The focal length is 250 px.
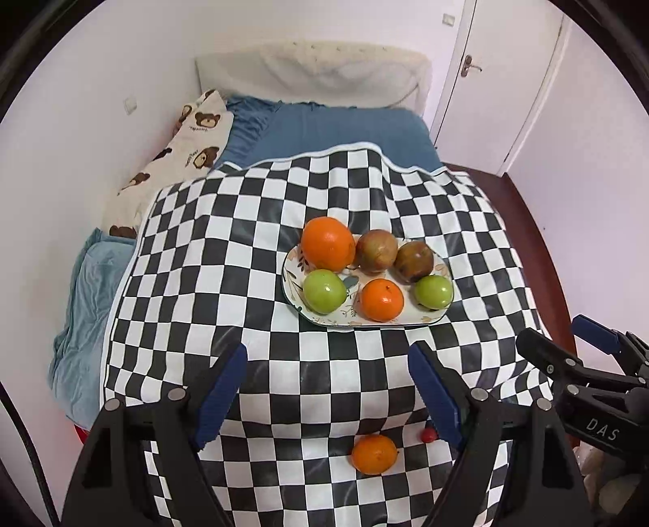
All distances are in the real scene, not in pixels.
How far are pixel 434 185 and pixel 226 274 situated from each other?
43.2 centimetres

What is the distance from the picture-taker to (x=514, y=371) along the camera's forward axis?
11.85 inches

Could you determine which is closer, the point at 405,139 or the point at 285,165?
the point at 285,165

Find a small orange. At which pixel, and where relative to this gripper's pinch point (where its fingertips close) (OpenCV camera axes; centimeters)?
[382,300], offset (7.3, -0.2, 19.1)

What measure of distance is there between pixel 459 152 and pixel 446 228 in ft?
6.161

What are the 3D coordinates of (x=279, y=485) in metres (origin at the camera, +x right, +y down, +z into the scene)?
(-0.067, 0.298, 0.252)

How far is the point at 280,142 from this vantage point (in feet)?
3.596

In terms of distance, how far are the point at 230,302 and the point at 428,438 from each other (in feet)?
1.153

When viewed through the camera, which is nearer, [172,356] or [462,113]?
[172,356]

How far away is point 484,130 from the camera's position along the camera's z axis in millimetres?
1486

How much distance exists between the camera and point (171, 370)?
0.861 feet

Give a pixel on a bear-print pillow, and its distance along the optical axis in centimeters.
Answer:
(182, 154), 96.4 centimeters

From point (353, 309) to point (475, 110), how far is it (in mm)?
1994

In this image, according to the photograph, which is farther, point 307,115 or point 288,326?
point 307,115

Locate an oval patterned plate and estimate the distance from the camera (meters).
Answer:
[292,279], 0.361 meters

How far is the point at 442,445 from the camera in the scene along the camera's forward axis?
11.26 inches

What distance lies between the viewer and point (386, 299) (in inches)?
12.66

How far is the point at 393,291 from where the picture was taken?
328 mm

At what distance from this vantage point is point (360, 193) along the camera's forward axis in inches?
16.57

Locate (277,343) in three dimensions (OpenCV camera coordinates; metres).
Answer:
(-0.064, 0.088, 0.311)

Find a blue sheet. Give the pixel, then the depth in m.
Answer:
[344, 129], 1.170 m
